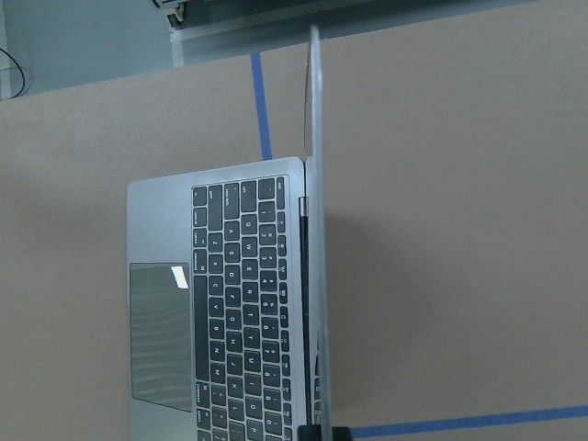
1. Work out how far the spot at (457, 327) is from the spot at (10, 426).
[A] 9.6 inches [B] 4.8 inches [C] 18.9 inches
[C] 18.9 inches
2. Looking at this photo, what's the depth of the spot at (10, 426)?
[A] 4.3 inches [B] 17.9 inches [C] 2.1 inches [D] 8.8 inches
[B] 17.9 inches
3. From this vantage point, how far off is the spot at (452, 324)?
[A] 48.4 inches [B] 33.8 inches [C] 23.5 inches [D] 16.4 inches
[D] 16.4 inches
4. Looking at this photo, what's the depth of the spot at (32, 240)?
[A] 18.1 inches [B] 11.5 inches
[A] 18.1 inches
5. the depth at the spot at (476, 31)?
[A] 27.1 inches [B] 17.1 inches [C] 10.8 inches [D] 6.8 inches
[B] 17.1 inches
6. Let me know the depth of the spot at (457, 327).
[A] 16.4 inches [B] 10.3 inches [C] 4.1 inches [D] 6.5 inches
[A] 16.4 inches
